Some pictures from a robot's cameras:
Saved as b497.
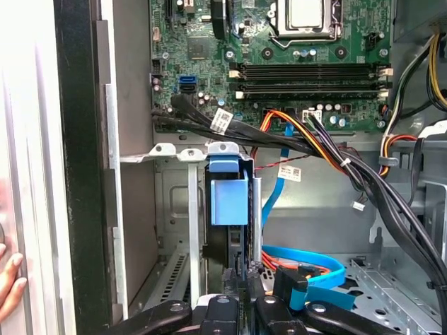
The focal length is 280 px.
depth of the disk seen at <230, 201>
16.0 centimeters from the camera.
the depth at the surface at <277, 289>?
That's 12.3 centimeters.
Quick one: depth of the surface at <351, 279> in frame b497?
Around 28.2 centimeters.
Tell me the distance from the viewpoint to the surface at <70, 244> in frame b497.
Approximately 14.6 centimeters.
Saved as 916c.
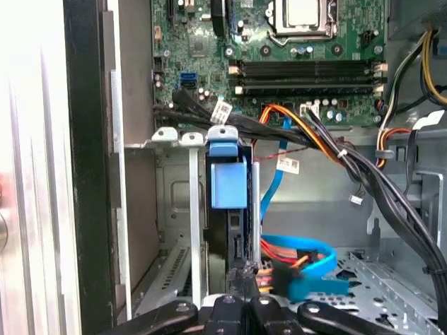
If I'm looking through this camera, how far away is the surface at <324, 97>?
Maybe 29.4 centimeters.
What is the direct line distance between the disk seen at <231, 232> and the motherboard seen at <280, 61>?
Best guess: 19.9 centimeters.
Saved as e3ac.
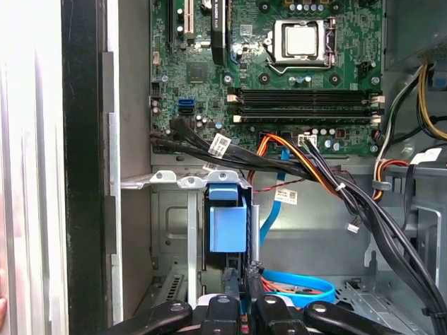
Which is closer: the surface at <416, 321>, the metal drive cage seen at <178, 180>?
The metal drive cage seen at <178, 180>, it seems.
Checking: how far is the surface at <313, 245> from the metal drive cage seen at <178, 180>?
The distance is about 22.3 centimeters.
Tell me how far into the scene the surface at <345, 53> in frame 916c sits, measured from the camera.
29.5 centimeters.
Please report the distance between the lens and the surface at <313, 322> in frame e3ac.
9.3 centimeters.
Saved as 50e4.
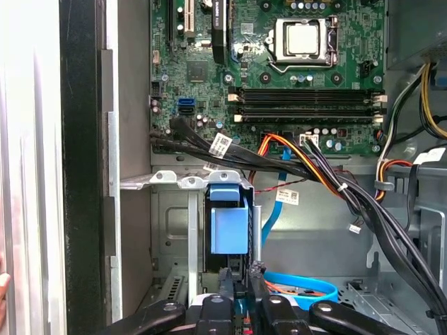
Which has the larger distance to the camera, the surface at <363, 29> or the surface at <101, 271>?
The surface at <363, 29> is further away.
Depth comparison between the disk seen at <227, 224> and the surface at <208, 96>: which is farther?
It would be the surface at <208, 96>.
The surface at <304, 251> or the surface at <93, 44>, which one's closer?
It's the surface at <93, 44>.
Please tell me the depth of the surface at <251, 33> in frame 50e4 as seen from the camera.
Its depth is about 29.3 centimeters.
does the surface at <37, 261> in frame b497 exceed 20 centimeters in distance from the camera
Yes.
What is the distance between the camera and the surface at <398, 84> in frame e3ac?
Depth: 30.6 centimeters.
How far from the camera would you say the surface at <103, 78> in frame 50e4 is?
Close to 14.3 centimeters.
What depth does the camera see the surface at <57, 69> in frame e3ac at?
Roughly 31.3 centimeters from the viewpoint.
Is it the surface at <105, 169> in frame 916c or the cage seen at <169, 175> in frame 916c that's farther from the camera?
The cage seen at <169, 175> in frame 916c, by depth.
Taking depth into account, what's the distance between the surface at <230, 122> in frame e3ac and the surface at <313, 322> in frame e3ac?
Just about 22.8 centimeters.
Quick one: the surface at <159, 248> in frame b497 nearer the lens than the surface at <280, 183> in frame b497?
No.
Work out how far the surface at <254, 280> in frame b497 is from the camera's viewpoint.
Depth: 14.2 centimeters.
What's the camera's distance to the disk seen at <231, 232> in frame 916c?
17.2 centimeters from the camera.
